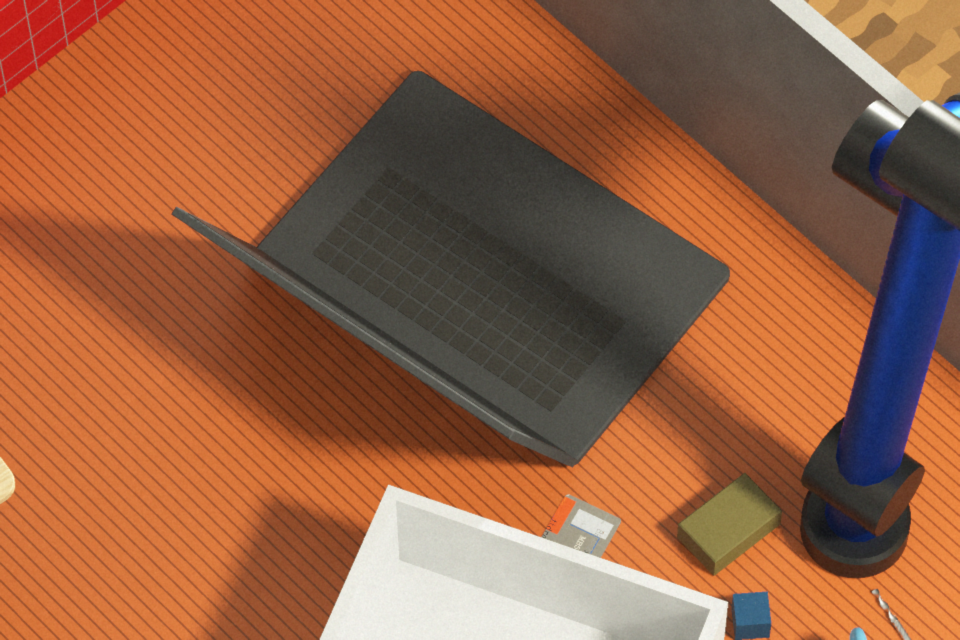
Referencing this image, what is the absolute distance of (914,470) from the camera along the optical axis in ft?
11.515

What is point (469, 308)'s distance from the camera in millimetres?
3728

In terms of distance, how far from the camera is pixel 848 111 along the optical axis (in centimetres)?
354.4

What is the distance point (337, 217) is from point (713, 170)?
0.342m

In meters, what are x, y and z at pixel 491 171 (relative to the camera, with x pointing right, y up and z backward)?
(0.010, 0.133, -3.796)

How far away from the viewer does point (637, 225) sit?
3.768 meters

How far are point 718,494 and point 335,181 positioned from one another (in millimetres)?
464

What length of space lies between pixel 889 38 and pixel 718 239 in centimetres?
119.5

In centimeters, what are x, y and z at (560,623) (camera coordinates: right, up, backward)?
(6.8, -25.8, -359.4)

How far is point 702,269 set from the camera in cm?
374.6

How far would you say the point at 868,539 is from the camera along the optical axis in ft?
11.782

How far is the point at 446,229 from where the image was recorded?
3767 millimetres

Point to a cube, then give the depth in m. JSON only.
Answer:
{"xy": [751, 615], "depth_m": 3.567}

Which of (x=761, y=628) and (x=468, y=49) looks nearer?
(x=761, y=628)

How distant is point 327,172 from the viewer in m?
3.797

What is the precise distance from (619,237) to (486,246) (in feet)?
0.389
